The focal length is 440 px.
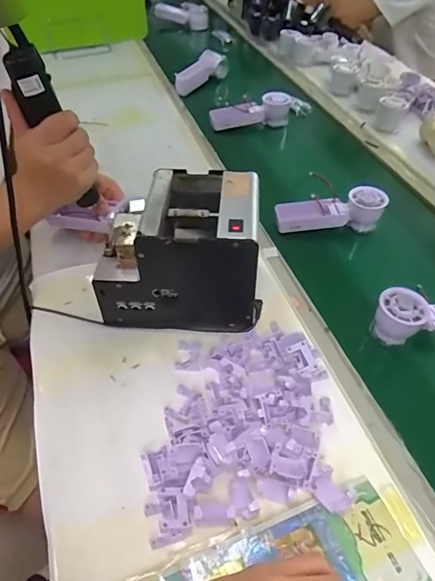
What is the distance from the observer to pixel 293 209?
677mm

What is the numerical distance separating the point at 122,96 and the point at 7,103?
1.872 ft

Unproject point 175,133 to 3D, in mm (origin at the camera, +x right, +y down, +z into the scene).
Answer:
(-94, -352, 987)

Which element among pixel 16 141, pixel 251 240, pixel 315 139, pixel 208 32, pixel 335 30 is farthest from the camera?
pixel 208 32

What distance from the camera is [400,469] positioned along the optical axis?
42.4 centimetres

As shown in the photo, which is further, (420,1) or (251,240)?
(420,1)

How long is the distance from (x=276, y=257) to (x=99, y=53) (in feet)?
3.05

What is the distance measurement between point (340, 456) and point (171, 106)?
0.76 meters

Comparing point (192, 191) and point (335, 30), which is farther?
point (335, 30)

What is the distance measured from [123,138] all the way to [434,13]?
0.98 meters

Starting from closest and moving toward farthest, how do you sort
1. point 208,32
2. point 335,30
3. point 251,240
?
point 251,240, point 335,30, point 208,32

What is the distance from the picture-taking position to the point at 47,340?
0.54 metres

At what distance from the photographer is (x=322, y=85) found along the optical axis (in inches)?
42.13

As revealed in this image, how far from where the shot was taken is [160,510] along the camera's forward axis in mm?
391

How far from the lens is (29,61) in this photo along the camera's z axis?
45.1 cm

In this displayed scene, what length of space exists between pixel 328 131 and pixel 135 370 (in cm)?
76.6

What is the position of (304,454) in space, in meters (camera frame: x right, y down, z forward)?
(0.082, 0.153, 0.412)

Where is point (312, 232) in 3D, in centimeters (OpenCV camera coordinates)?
(14.9, -9.0, 68.7)

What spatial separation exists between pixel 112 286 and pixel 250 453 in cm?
22.9

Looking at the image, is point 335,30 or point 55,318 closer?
point 55,318

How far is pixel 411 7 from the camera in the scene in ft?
4.19

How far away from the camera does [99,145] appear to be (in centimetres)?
95.5

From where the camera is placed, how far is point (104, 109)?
100.1 centimetres
